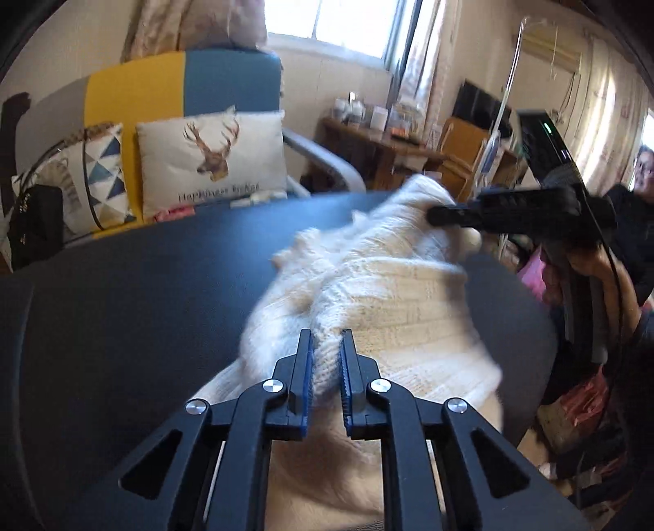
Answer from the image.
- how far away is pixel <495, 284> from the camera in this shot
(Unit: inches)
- 15.6 in
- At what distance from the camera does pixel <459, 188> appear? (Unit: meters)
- 1.729 m
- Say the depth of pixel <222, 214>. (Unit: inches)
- 15.1 in
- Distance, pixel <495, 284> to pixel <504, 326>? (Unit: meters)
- 0.109 m
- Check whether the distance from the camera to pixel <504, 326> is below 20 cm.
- no
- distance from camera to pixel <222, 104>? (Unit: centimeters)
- 69.3 cm
